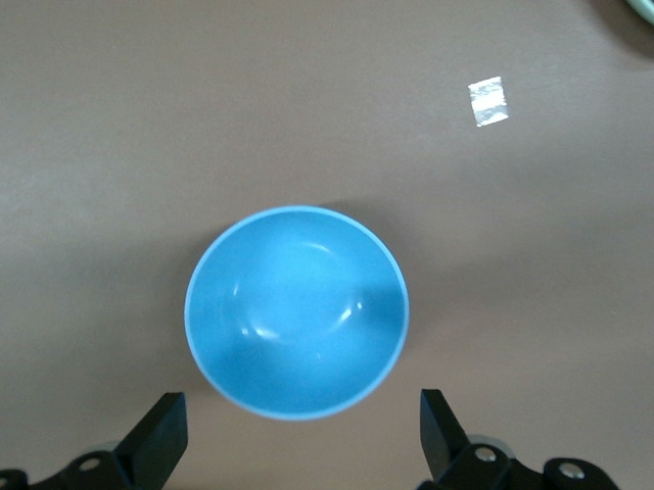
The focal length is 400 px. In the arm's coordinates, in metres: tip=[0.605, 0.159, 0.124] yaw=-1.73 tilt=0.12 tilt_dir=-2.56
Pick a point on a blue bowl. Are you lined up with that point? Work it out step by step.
Blue bowl: pixel (296, 311)
Going straight down, the gripper lands at: (301, 306)
Offset right in the image: about -0.003 m
Offset up in the image: about -0.004 m
Image right, in the arm's axes = (cos(yaw), sin(yaw)) = (cos(-1.73), sin(-1.73)) = (-0.159, -0.987)
Image up, in the arm's axes = (-sin(yaw), cos(yaw)) = (0.987, -0.159)
Move = offset right * image right + offset up * image up = -0.003 * (-0.159, -0.987) + (-0.004) * (0.987, -0.159) = (-0.003, 0.004) m
New position = tip + move = (0.605, 0.159) + (-0.003, 0.004) = (0.602, 0.163) m
Distance to move = sqrt((-0.003)^2 + 0.004^2) = 0.005 m
Lined up (within 0.02 m)? 0.005 < 0.02, so yes
